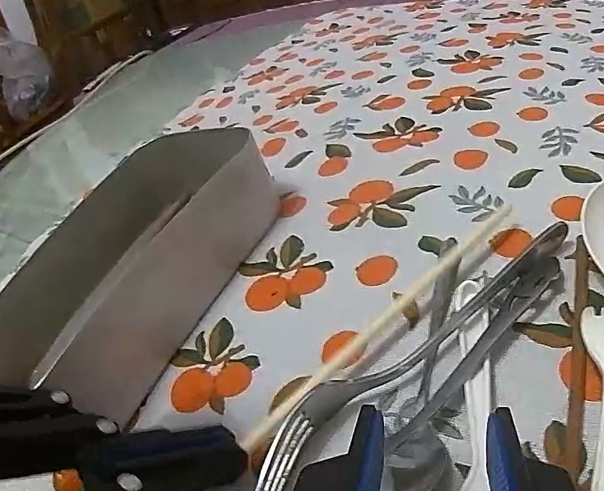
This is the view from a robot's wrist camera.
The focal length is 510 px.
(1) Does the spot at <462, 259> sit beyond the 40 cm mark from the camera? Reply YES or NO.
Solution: NO
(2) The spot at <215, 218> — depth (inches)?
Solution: Its depth is about 10.9 in.
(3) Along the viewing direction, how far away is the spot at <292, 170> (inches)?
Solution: It's roughly 14.3 in from the lens.
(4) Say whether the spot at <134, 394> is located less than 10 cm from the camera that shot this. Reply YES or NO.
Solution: NO
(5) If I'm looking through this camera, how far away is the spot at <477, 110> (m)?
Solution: The camera is 0.344 m from the spot at <477, 110>.
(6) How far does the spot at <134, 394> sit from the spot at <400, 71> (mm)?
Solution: It's about 358 mm.
